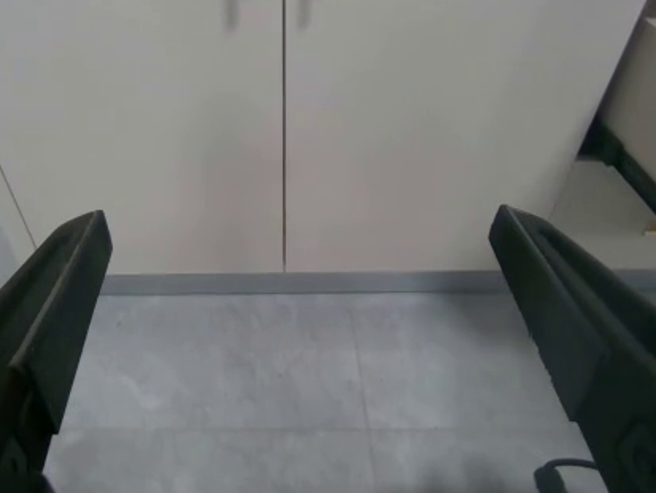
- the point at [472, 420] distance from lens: 804 millimetres.
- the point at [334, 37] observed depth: 593 millimetres.
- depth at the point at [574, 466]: 773 millimetres.
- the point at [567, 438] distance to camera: 804 millimetres.
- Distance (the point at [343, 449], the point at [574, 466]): 330 millimetres.
